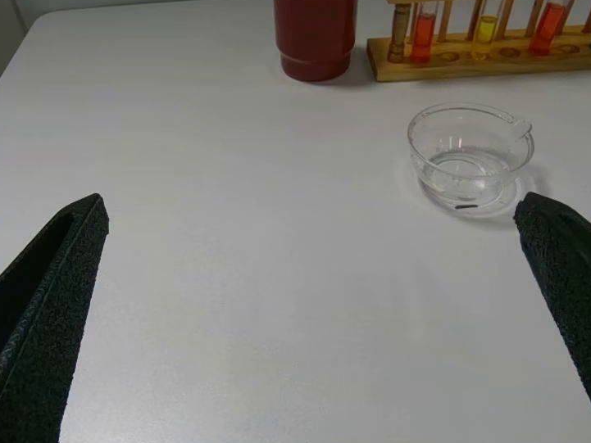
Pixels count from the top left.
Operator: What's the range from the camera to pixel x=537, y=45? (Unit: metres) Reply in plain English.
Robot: The z-distance from the camera to pixel x=537, y=45 is 0.510 metres.
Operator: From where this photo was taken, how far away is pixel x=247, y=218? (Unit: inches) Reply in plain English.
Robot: The distance from the camera to pixel x=247, y=218 is 15.5 inches.
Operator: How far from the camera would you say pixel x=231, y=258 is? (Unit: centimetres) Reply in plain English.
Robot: Measured from the camera, pixel x=231, y=258 is 36.7 centimetres away.
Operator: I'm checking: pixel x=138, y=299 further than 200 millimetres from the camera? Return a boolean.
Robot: true
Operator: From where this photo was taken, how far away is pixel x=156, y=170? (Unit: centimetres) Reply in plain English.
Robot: Pixel x=156, y=170 sits 43.3 centimetres from the camera.
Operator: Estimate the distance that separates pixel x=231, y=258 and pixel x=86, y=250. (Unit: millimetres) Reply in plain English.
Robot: The estimated distance from pixel x=86, y=250 to pixel x=231, y=258 is 260 millimetres.
